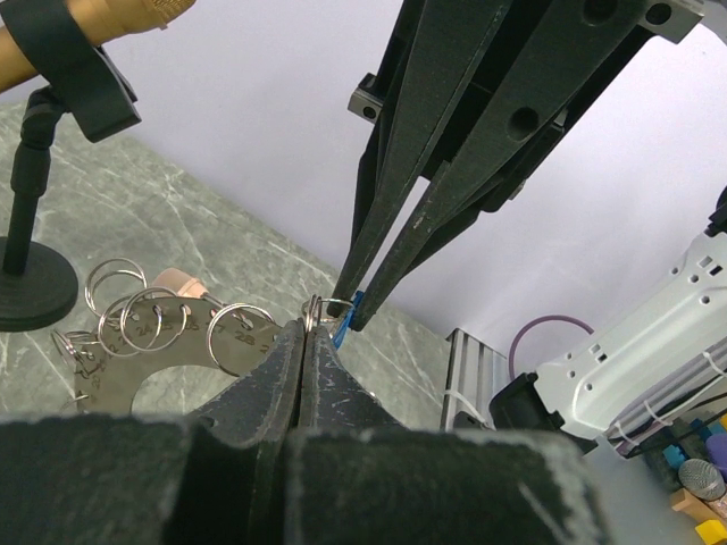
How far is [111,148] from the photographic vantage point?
2.220 ft

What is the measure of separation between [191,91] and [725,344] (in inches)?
33.03

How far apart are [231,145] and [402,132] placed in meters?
0.65

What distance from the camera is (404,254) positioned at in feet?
0.51

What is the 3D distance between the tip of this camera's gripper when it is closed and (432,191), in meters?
0.06

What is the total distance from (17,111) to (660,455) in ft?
3.49

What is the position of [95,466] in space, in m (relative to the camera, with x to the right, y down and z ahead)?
(-0.018, 0.013, 0.031)

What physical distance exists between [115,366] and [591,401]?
385 millimetres

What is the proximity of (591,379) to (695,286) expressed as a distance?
0.350 feet

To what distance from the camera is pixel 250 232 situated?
69.7 centimetres

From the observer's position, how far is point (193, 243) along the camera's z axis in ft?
2.01

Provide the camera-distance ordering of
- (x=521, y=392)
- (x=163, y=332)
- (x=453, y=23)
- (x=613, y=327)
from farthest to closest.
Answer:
(x=521, y=392) > (x=613, y=327) > (x=163, y=332) > (x=453, y=23)

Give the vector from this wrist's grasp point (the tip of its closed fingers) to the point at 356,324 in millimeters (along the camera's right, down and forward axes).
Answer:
(14, -1, 16)

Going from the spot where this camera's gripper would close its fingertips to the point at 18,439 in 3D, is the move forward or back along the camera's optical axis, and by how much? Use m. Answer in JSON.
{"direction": "back", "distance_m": 0.117}

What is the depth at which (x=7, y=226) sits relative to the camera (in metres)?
0.47

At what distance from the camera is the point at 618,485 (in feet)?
2.27

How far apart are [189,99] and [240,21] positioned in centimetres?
14.1

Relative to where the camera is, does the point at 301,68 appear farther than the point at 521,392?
Yes

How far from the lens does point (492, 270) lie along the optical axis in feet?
2.42

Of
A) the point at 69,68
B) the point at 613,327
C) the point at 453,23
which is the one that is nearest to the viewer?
the point at 453,23

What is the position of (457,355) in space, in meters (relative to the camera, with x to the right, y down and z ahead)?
(0.136, 0.122, 0.730)

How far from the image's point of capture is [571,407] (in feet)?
1.41

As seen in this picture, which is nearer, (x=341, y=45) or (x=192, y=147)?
(x=341, y=45)

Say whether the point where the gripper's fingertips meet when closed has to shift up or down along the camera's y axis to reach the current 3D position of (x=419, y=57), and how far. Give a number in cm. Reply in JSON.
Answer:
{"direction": "up", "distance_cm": 8.0}

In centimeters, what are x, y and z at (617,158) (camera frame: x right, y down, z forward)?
(31.7, -14.3, 63.4)

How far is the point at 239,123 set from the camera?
2.367ft

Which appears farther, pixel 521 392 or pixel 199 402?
pixel 521 392
